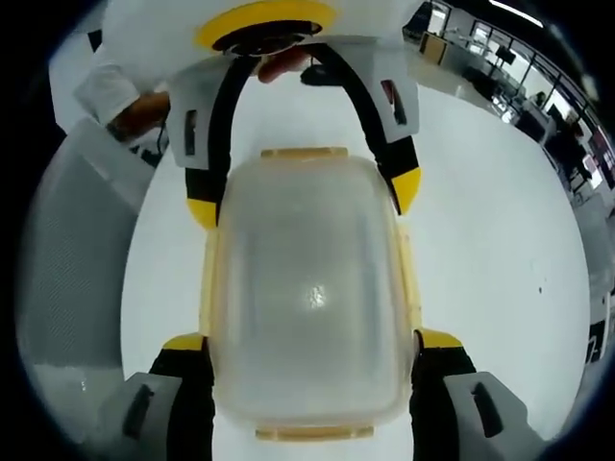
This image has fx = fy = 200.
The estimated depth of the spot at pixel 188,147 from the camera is 9 centimetres.
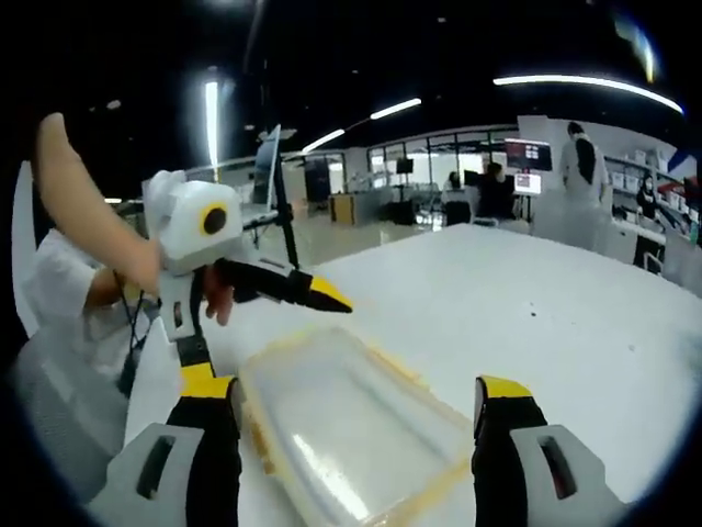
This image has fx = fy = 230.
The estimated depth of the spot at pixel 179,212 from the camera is 14 centimetres.
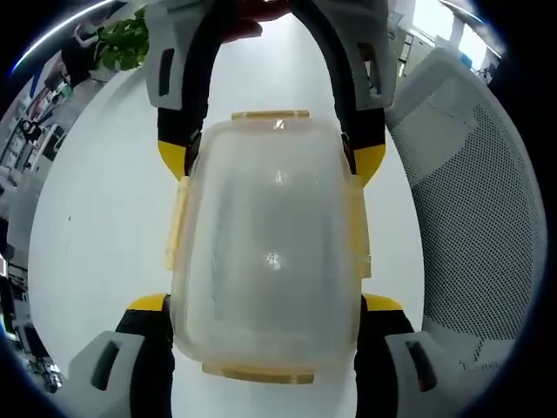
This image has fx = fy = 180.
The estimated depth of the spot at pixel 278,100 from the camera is 24 centimetres.
